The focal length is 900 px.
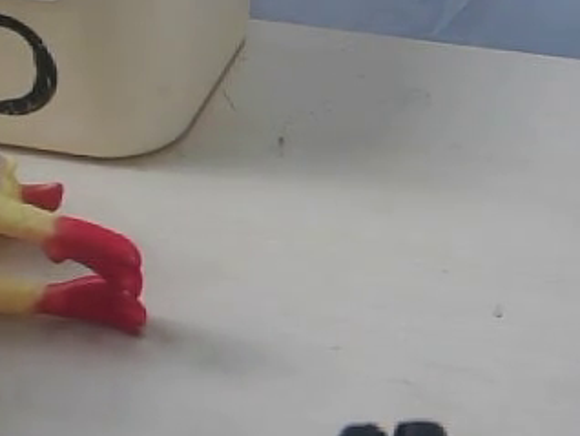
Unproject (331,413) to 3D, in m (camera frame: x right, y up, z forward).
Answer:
(0.016, -0.078, 0.355)

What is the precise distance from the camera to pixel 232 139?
0.535 metres

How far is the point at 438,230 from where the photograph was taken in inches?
18.28

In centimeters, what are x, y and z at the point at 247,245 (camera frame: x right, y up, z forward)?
(-2.1, -1.4, 44.8)

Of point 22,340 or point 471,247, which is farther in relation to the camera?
point 471,247

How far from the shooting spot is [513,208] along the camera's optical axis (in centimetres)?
48.5

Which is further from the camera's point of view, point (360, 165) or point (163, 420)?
point (360, 165)

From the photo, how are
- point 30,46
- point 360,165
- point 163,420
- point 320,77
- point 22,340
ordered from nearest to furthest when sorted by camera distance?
point 163,420 < point 22,340 < point 30,46 < point 360,165 < point 320,77

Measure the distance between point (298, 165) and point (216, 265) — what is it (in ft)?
0.344

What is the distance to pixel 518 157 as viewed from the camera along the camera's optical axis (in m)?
0.532

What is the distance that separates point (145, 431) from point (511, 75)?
0.398 meters

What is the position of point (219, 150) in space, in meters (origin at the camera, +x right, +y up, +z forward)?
(-0.040, 0.039, 0.524)

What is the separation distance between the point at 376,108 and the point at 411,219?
0.419ft

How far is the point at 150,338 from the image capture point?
39.0 cm

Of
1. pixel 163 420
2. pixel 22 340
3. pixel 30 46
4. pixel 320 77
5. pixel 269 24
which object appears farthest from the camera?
pixel 269 24

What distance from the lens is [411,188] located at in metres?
0.499

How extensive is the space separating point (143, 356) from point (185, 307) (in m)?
0.035

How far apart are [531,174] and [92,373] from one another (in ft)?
0.915

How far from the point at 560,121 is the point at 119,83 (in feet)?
0.923

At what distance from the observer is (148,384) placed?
1.205 ft

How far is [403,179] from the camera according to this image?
506 mm

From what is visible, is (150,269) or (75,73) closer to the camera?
(150,269)

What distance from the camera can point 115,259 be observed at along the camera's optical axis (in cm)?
37.6
